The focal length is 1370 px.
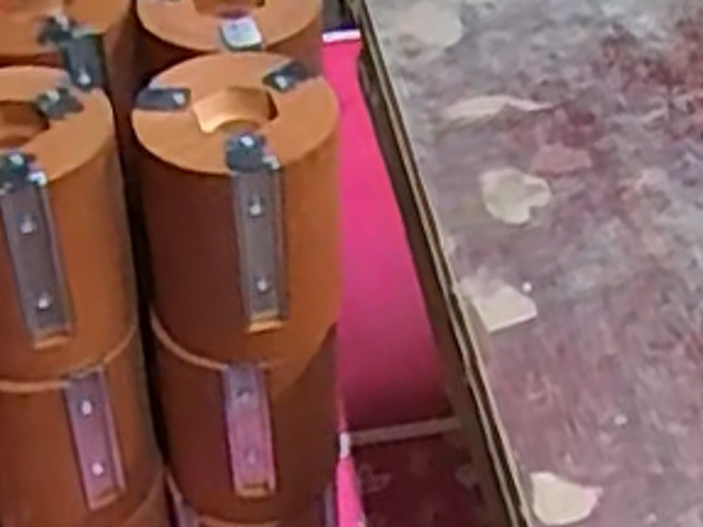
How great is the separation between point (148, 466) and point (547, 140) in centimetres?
23.9

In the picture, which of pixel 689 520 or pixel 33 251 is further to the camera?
pixel 33 251

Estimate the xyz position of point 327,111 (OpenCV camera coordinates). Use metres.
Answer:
(-0.009, -0.059, 0.528)

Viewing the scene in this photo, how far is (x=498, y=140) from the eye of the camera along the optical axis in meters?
0.62

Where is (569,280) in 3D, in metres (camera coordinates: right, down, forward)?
(0.088, 0.007, 0.552)

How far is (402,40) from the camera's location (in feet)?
2.27

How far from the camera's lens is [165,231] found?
1.738ft

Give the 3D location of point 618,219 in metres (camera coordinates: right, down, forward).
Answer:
(0.113, -0.019, 0.579)

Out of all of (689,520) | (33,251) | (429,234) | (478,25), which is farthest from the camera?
(478,25)

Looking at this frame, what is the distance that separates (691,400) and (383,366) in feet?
1.28

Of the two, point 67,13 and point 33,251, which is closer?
point 33,251

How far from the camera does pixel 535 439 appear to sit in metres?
0.49

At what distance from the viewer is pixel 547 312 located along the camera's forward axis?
54.0 cm

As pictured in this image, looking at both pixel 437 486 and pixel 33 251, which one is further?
pixel 437 486

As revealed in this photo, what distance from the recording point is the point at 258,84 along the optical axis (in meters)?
0.55

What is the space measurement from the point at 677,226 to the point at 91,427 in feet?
0.86

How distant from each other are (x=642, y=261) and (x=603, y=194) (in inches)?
1.74

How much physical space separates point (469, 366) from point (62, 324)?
16.3 cm

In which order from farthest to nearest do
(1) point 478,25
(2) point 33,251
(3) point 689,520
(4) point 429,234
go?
1. (1) point 478,25
2. (4) point 429,234
3. (2) point 33,251
4. (3) point 689,520

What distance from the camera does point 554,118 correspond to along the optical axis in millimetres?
635

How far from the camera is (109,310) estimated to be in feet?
1.84

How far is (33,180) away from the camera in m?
0.50

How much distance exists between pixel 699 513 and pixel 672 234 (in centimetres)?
14.3
